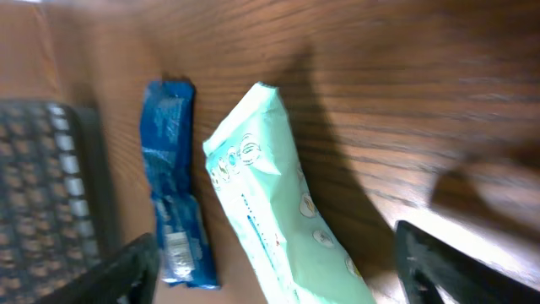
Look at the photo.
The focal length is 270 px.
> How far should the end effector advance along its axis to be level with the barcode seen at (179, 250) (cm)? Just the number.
9.6
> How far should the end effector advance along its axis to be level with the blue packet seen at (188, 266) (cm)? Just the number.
9.3
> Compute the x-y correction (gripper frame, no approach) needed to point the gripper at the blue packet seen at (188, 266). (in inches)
2.6 left and 4.3 down
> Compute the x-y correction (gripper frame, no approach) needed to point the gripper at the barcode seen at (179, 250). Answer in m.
0.072 left and 0.095 down
